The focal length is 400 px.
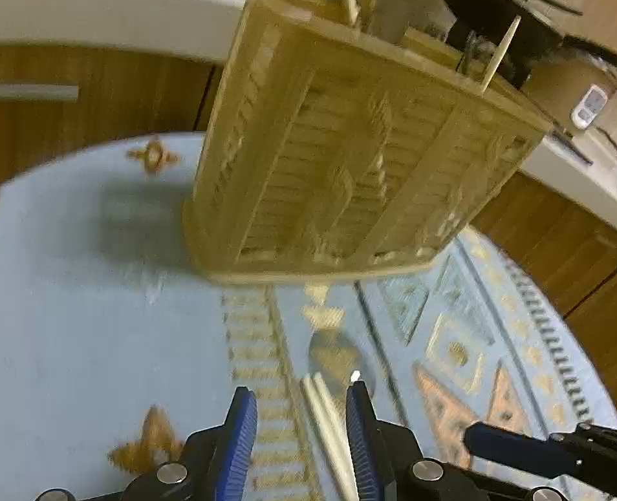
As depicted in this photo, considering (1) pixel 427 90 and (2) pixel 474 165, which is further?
(2) pixel 474 165

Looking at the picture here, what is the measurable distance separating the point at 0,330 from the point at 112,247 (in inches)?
3.08

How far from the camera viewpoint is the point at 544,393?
26.3cm

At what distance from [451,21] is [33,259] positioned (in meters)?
1.04

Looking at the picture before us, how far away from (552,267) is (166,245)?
760 mm

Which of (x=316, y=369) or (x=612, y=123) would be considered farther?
(x=612, y=123)

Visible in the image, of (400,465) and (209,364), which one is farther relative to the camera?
(209,364)

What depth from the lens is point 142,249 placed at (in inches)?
8.25

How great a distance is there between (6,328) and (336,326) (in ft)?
0.59

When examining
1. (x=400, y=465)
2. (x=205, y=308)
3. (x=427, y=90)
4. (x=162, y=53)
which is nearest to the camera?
(x=400, y=465)

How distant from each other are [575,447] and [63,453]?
228mm

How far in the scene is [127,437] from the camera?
0.14 m

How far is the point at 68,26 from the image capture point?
0.21 meters

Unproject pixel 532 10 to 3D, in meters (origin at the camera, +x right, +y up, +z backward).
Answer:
(0.360, 0.406, -0.487)

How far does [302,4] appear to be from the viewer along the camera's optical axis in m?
0.17

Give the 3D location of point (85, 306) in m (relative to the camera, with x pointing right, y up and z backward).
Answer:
(-0.110, -0.025, -0.173)

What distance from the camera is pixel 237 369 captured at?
0.18 metres

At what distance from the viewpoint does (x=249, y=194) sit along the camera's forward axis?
0.574 feet

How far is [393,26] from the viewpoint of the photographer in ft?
2.78

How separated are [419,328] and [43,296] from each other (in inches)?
8.91

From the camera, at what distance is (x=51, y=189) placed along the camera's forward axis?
0.21 m

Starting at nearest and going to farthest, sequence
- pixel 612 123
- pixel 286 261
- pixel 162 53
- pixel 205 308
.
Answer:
pixel 205 308, pixel 286 261, pixel 162 53, pixel 612 123

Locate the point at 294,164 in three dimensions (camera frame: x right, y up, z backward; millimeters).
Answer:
(-6, 37, -168)
